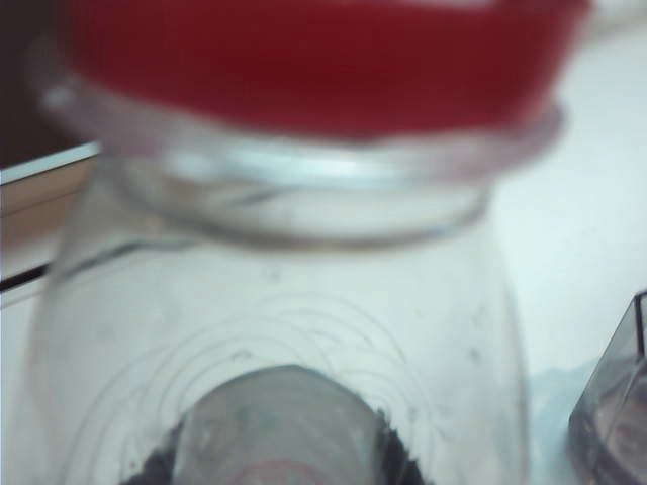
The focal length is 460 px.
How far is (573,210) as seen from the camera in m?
0.380

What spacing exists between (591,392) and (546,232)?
177 mm

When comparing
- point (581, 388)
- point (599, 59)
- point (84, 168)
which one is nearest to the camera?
point (581, 388)

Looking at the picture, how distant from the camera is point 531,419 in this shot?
0.840ft

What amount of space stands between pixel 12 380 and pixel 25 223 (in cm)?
15.6

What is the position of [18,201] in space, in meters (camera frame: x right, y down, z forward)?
(-0.277, -0.037, 0.408)

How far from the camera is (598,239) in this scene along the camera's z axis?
35.5 cm

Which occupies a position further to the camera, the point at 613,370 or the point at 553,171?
the point at 553,171

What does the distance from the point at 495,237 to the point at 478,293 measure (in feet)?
0.214

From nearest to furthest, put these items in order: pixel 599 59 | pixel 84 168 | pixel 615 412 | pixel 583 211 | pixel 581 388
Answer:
pixel 615 412
pixel 581 388
pixel 583 211
pixel 84 168
pixel 599 59

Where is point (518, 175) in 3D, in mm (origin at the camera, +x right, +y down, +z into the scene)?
(168, -62, 416)

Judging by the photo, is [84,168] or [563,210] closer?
[563,210]

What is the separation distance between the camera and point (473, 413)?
9.45 inches

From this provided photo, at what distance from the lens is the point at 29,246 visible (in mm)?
368

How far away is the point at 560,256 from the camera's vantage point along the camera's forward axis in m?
0.344

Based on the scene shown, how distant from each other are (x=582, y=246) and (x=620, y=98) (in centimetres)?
26.1

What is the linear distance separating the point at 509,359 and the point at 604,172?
0.773 feet

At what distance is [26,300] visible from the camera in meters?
0.328

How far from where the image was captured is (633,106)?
497 millimetres

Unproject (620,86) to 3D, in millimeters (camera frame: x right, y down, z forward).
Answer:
(333, -182, 532)

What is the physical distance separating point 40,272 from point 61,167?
0.142m

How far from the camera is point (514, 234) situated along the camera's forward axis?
36.2cm

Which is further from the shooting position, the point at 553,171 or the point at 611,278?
the point at 553,171
